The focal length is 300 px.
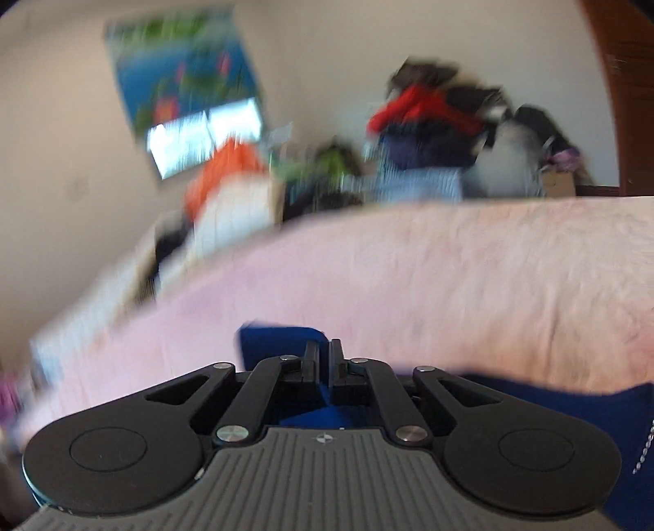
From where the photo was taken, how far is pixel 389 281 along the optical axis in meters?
0.46

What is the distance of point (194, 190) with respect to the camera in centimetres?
112.1

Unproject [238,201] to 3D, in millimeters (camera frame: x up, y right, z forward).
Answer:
(219, -258, 901)

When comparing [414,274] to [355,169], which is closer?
[414,274]

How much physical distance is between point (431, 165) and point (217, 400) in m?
1.71

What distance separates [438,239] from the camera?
0.52 meters

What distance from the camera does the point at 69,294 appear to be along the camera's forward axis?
5.177 feet

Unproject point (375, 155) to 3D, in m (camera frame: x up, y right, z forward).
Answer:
(0.705, 0.317, 1.727)

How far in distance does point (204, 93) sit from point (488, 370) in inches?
104.92

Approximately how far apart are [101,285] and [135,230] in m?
0.95

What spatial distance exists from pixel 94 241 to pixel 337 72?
7.982ft

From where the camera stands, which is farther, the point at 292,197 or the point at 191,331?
the point at 292,197

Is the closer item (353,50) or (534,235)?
(534,235)

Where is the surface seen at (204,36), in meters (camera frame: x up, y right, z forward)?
(2.088, -1.038, 1.939)

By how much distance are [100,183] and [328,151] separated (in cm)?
188.3

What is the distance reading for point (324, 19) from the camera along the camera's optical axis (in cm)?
206.3

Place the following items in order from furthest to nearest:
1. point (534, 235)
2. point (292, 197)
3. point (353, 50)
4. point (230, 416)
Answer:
point (353, 50) > point (292, 197) > point (534, 235) > point (230, 416)

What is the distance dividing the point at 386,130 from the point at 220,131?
1.38 meters

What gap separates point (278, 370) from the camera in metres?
0.09

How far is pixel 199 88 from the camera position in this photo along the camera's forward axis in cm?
204.1

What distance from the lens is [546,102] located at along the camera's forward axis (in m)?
1.40

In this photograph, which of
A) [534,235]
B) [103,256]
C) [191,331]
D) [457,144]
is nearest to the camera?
[534,235]

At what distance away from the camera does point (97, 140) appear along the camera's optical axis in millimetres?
1586
